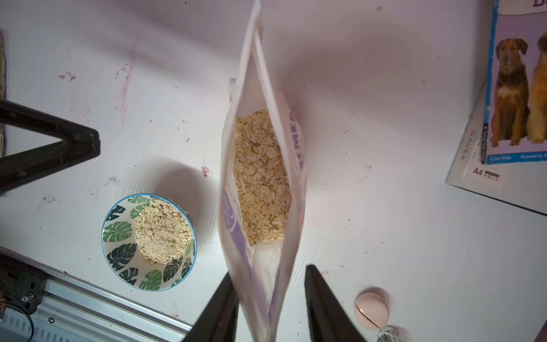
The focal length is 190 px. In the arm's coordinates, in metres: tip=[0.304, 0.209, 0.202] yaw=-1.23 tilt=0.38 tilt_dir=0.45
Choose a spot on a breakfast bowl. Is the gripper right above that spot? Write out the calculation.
Breakfast bowl: pixel (118, 234)
Going straight down, the gripper lands at: (277, 192)
Offset right in the image ≈ -0.212 m
Offset up in the image ≈ -0.047 m
Image right, in the arm's axes = (cos(yaw), sin(yaw)) = (cos(-1.23), sin(-1.23)) = (0.334, -0.942)
Image up, in the arm's axes = (-sin(yaw), cos(yaw)) = (0.942, 0.334)
Move = offset right * image right + offset up * image up = -0.212 * (0.334, -0.942) + (-0.047) * (0.942, 0.334) = (-0.115, 0.184) m
New position = tip + move = (0.304, 0.209) + (-0.115, 0.184) = (0.189, 0.393) m
Length of the move = sqrt((-0.115)^2 + 0.184^2) = 0.217 m
Lined up (within 0.02 m)? 0.217 >= 0.02, so no
